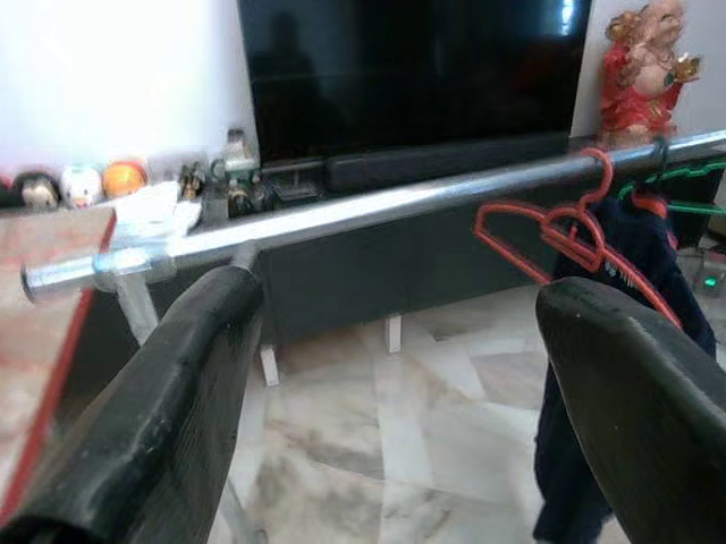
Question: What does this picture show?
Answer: Two dark gripper fingers reach toward a shiny metal clothes rail with hangers and a dark garment on it, in a room with a marble-look floor, a large black screen and a red and gold figurine.

Question: Camera-to-rail at (374,209) range?
Answer: 34.5 cm

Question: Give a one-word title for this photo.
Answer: Hangers

Question: I'd like the distance from the camera to the spot at (202,204).
Answer: 102.9 cm

Question: Roughly how far is the rail at (374,209) from the spot at (22,366) in the actual scene?
Answer: 29.5 cm

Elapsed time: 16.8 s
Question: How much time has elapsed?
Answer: The elapsed time is 16.8 s.

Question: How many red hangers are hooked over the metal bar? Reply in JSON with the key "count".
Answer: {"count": 1}

